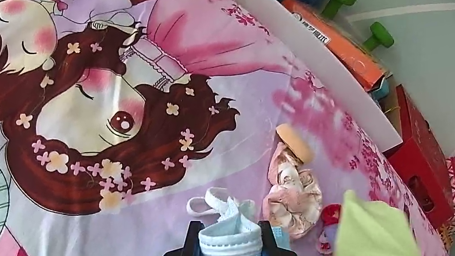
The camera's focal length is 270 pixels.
Toward the bunched light-blue face mask at [234, 255], how far does the pink floral scrunchie at [293, 199] need to go in each camera direction: left/right, up/down, forward/back? (in inches)
Answer:
Left: 2.2 inches; down: 0.1 inches; back: 5.3 inches.
To move the pink floral scrunchie at [293, 199] onto the spot where the tan sponge at [296, 141] is, which way and how far in camera left/right, up/down and forward/back? (in inches)
Answer:
Right: 0.4 inches; up: 2.1 inches; forward: 0.9 inches.
is a 1 inch opening between the fingers wide enough for the pink floral scrunchie at [293, 199]? Reply YES or NO.
Answer:
NO.
